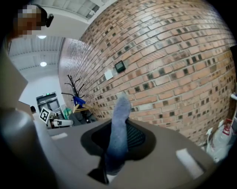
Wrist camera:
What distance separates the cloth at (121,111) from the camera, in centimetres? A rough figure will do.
Close to 10 cm.

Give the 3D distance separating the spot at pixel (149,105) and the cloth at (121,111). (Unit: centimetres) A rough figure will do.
My estimate is 44 cm.

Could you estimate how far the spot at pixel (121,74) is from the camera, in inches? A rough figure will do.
20 in or so.

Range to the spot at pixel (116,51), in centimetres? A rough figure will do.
46 cm or so.

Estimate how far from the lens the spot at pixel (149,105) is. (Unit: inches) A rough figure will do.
Approximately 18 in.

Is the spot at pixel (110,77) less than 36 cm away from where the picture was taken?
no

